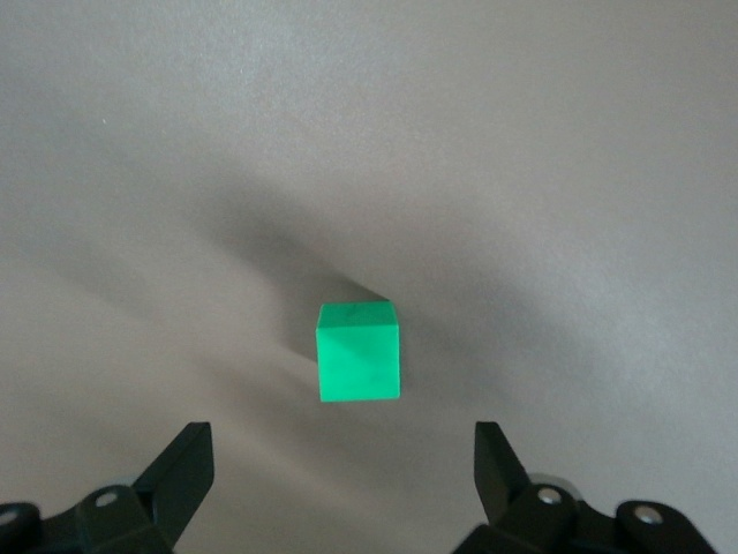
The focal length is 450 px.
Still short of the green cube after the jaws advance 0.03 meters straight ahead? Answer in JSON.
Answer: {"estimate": false}
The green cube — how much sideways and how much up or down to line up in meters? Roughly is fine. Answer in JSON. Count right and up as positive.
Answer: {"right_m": 0.00, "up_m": 0.03}
